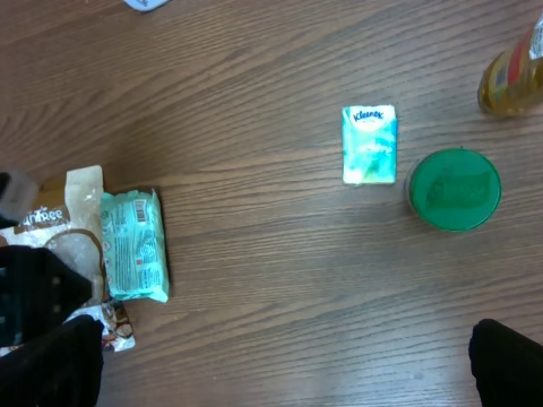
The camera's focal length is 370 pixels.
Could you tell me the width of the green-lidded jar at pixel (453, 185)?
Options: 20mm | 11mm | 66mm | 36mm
66mm
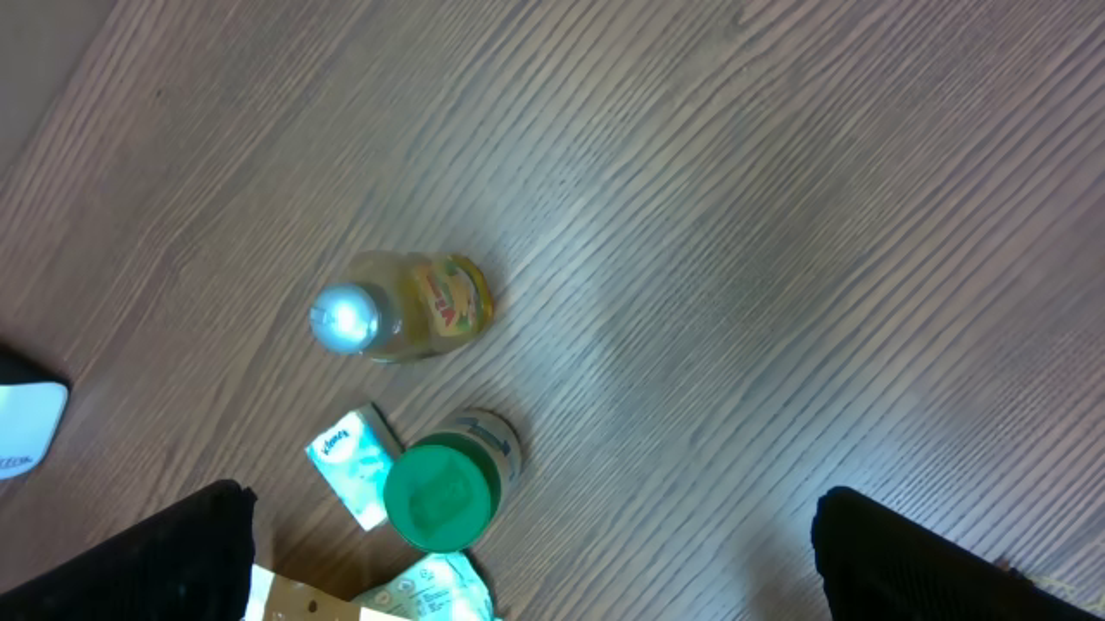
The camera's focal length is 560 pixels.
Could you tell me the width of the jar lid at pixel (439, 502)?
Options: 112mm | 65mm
65mm
